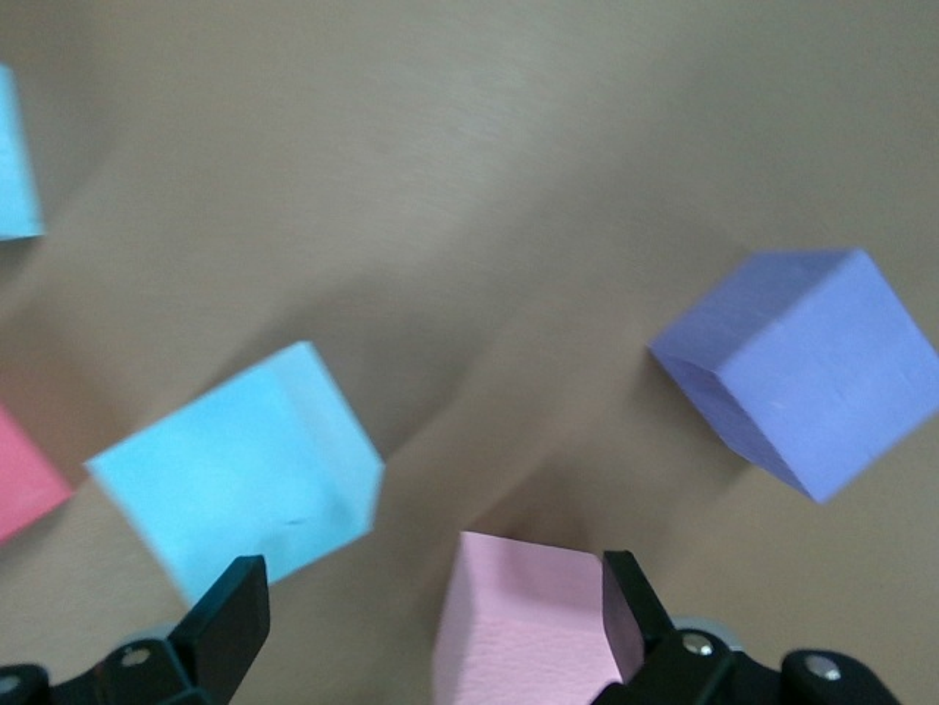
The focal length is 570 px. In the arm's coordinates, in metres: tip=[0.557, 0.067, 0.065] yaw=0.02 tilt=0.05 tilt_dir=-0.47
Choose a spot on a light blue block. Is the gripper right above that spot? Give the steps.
Light blue block: pixel (266, 469)
Spot straight below the gripper: (437, 474)
Offset right in the image ≈ -0.050 m
Offset up in the image ≈ 0.025 m
Image right, in the arm's axes = (cos(yaw), sin(yaw)) = (cos(0.02), sin(0.02)) = (1.000, 0.020)
Image up, in the arm's axes = (-sin(yaw), cos(yaw)) = (-0.020, 1.000)
Move = offset right * image right + offset up * image up = -0.050 * (1.000, 0.020) + 0.025 * (-0.020, 1.000) = (-0.051, 0.024) m
Target = tip + move = (0.557, 0.067) + (-0.051, 0.024) = (0.506, 0.091) m
Length of the move = sqrt((-0.051)^2 + 0.024^2) = 0.056 m
Lined up (within 0.02 m)? 0.056 >= 0.02, so no
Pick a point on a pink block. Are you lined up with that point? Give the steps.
Pink block: pixel (520, 638)
Spot straight below the gripper: (437, 474)
Offset right in the image ≈ 0.027 m
Offset up in the image ≈ -0.035 m
Image right, in the arm's axes = (cos(yaw), sin(yaw)) = (cos(0.02), sin(0.02)) = (1.000, 0.020)
Image up, in the arm's axes = (-sin(yaw), cos(yaw)) = (-0.020, 1.000)
Move = offset right * image right + offset up * image up = 0.027 * (1.000, 0.020) + (-0.035) * (-0.020, 1.000) = (0.028, -0.034) m
Target = tip + move = (0.557, 0.067) + (0.028, -0.034) = (0.585, 0.033) m
Length of the move = sqrt(0.028^2 + (-0.034)^2) = 0.044 m
Lined up (within 0.02 m)? 0.044 >= 0.02, so no
